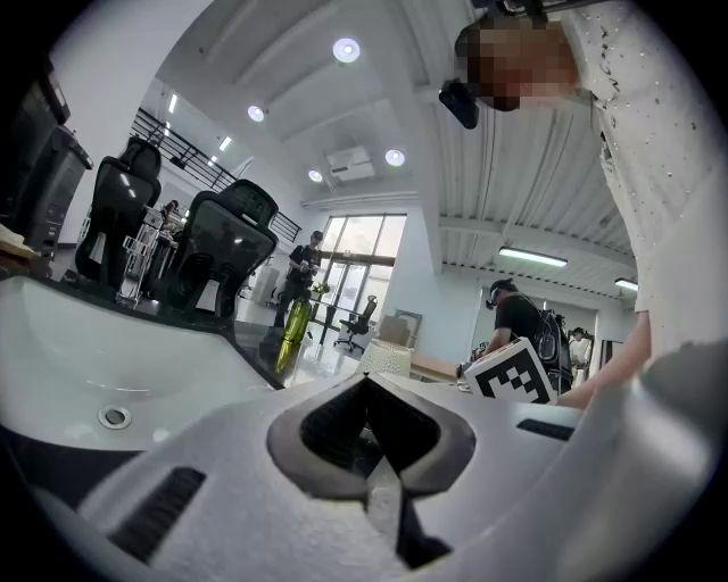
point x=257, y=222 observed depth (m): 0.725
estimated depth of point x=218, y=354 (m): 0.230
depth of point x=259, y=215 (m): 0.714
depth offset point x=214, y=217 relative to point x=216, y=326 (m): 0.266
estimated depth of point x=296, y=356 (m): 0.370
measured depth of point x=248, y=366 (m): 0.236
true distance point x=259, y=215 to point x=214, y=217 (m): 0.210
